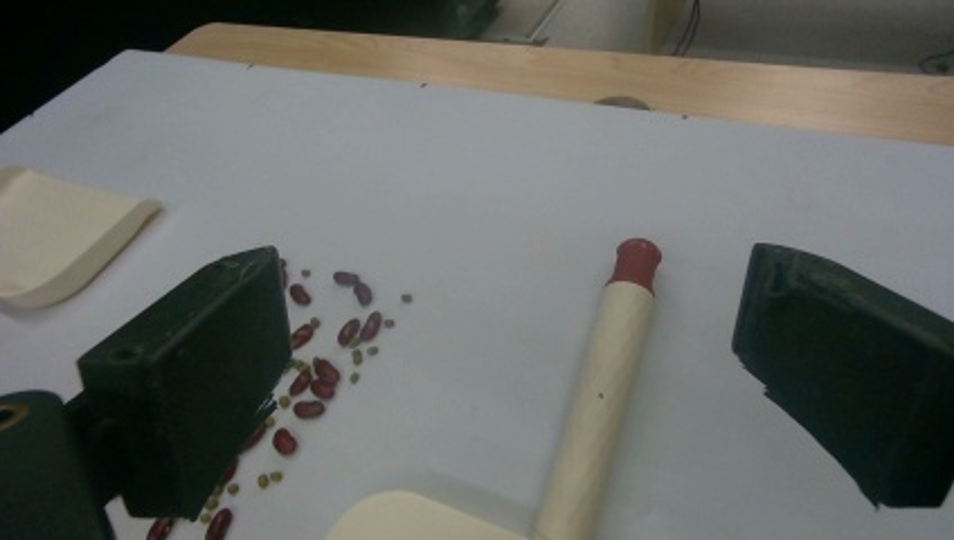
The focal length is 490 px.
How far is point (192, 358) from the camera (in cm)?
6.4
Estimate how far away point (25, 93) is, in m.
0.654
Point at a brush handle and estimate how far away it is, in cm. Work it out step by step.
Pixel: (568, 516)
Endpoints: (577, 386), (627, 400)
Span in pixels = √((627 - 577)² + (400 - 386)²) = 52 px
Physical span ≈ 2.0 cm
Distance from the camera = focal length · physical span / span in pixels = 490 · 2.0 / 52 = 18.8 cm
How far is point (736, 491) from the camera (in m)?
0.183
